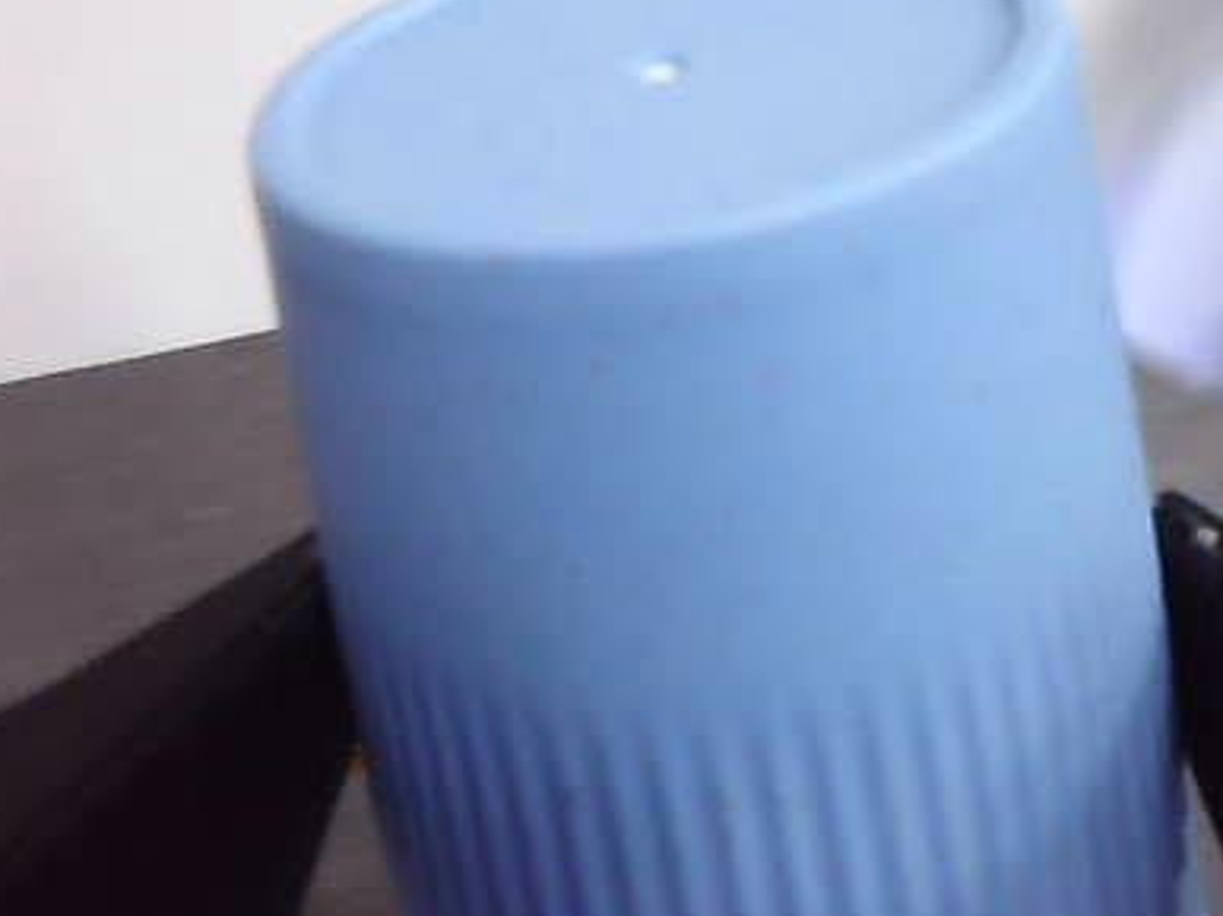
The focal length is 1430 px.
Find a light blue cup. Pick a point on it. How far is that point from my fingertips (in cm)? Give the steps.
Where the fingertips would meet: pixel (763, 546), depth: about 13.3 cm
Light blue cup: pixel (727, 508), depth: about 8.4 cm
Ahead = object depth - fingertip depth = 8.4 - 13.3 = -4.9 cm
Right of the fingertips: about -0.2 cm
Down from the fingertips: about -1.2 cm
Total distance = sqrt(ahead^2 + right^2 + down^2) = sqrt((-4.9)^2 + (-0.2)^2 + (-1.2)^2) = 5.0 cm
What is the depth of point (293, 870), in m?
0.111
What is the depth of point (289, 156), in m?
0.091
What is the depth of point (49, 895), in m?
0.080
